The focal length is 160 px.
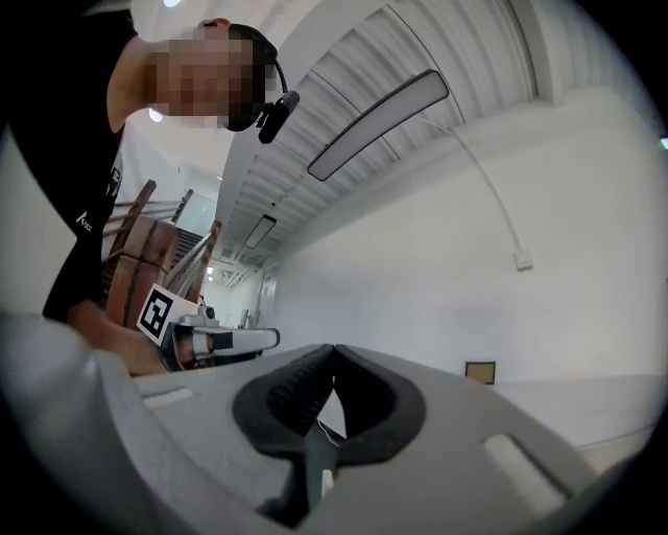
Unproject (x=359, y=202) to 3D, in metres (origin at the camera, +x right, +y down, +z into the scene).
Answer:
(0.308, -0.762, 1.863)

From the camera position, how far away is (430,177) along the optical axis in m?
1.160

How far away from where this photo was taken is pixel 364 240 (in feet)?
5.094

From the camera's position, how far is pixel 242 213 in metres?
2.800

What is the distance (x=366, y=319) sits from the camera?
1215mm

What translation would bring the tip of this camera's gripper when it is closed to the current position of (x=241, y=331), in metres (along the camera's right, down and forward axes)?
(-0.107, 0.031, 0.062)

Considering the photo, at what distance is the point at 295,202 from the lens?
246.6 centimetres

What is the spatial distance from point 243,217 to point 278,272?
1.357 m

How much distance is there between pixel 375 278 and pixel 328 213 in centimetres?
149.0

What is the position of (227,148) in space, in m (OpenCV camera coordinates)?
(-1.908, -2.037, 2.096)

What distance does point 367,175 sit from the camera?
1.831 meters

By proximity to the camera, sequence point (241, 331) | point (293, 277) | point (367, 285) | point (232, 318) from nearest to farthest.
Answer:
point (241, 331), point (367, 285), point (293, 277), point (232, 318)

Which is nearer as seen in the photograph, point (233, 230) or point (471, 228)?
point (471, 228)

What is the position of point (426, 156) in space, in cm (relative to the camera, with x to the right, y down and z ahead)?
(91.4, -107.3, 126.0)

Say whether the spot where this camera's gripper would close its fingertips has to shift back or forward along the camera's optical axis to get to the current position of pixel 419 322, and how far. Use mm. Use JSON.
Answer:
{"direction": "forward", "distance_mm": 788}

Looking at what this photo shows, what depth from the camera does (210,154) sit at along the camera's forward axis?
2.143 metres

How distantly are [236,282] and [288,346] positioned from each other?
392.1 cm

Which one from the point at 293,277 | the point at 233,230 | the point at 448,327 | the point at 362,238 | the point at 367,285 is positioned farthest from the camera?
the point at 233,230

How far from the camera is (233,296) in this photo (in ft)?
15.965

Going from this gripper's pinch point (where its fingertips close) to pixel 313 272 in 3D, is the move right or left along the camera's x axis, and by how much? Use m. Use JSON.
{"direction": "left", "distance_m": 0.280}

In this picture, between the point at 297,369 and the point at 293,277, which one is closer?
the point at 297,369

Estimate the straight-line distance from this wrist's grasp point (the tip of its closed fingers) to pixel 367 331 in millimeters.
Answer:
1195

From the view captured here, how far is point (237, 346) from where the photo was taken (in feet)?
0.532

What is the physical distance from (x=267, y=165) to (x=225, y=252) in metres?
3.584

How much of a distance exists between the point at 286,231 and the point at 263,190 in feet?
3.959

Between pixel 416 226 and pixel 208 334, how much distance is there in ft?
4.350

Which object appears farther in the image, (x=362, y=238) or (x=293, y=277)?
(x=293, y=277)
